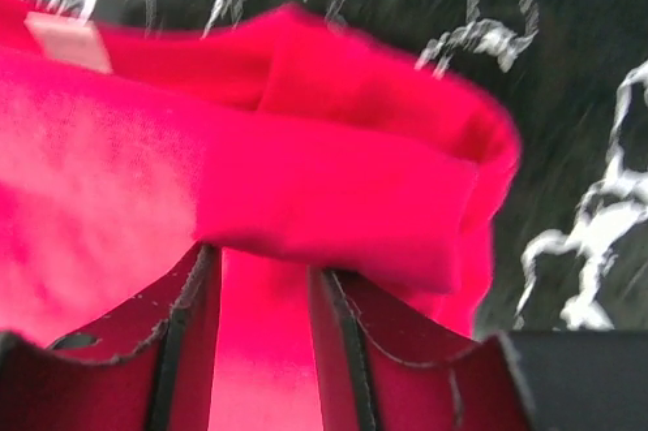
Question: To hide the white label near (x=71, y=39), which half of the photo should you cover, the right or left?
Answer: left

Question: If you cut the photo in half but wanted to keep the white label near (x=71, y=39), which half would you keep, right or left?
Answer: left

